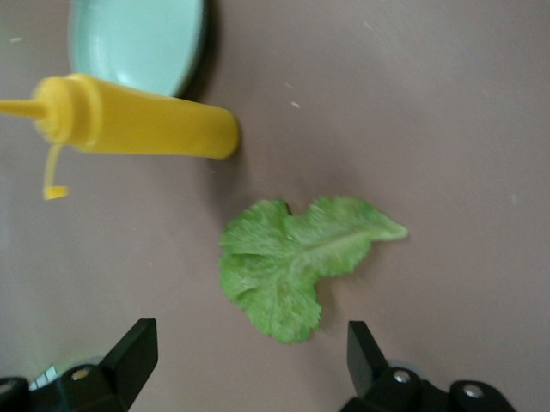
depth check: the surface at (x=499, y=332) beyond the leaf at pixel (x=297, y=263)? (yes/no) no
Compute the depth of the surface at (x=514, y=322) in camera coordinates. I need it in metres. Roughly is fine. 0.21 metres
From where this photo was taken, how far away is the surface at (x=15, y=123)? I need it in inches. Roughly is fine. 20 inches
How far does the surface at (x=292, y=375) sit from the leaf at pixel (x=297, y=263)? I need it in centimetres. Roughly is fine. 11 centimetres
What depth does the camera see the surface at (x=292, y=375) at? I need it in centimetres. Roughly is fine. 29 centimetres
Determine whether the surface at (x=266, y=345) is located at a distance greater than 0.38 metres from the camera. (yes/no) no
